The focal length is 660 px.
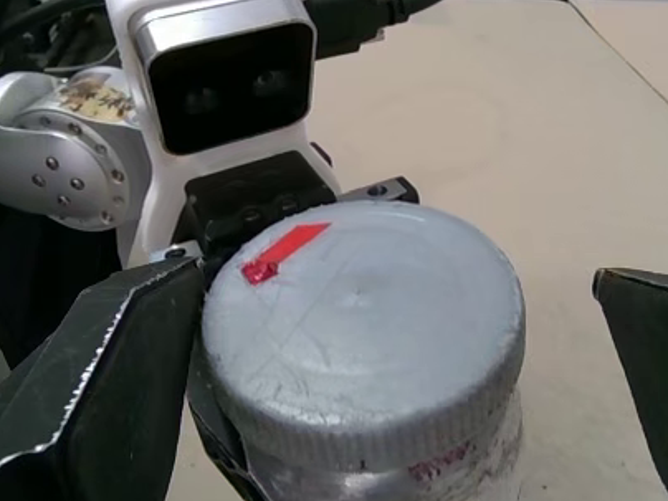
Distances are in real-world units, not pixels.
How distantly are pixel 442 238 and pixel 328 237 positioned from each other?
0.063 feet

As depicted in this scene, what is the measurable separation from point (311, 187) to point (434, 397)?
96 millimetres

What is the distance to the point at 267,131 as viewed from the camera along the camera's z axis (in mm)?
173

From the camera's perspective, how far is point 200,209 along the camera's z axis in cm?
16.5

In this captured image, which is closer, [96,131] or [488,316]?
[488,316]

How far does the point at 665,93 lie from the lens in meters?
0.522

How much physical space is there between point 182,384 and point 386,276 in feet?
0.110

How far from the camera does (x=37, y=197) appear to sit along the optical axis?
0.261 m

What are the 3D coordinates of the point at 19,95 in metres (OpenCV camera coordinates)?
(-0.121, -0.060, 0.251)

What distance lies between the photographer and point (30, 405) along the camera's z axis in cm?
6.2

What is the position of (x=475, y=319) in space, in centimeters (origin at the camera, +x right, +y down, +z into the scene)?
(2.0, 1.0, 9.3)

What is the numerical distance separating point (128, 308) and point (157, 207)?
108mm

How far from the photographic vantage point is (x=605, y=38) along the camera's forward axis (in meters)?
0.611

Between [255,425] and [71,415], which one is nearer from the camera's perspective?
[71,415]

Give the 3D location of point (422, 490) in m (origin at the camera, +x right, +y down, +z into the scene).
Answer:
(0.012, 0.033, 0.092)

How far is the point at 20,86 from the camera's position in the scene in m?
0.251

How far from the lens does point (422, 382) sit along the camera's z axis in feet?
0.285

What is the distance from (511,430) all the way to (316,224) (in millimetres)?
47

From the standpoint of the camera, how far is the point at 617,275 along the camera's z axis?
3.70 inches

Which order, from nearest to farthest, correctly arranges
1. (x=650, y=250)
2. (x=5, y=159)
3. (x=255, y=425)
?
(x=255, y=425) < (x=5, y=159) < (x=650, y=250)

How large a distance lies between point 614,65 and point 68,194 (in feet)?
1.614

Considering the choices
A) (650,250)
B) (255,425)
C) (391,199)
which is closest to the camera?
(255,425)

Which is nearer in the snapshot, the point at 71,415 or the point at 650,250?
the point at 71,415
